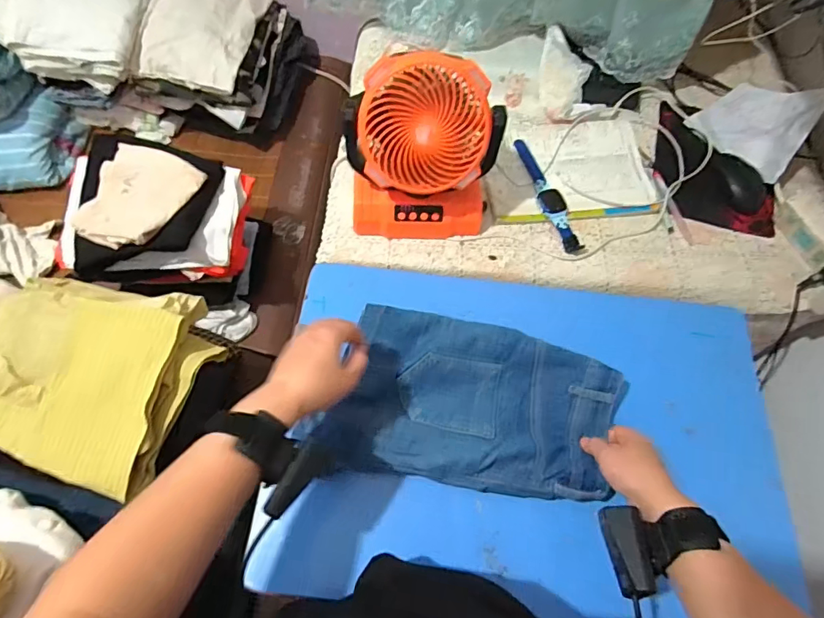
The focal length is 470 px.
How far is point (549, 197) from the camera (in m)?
0.730
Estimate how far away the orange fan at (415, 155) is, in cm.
61.3
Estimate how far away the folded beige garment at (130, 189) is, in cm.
77.6
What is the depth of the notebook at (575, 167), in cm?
76.5
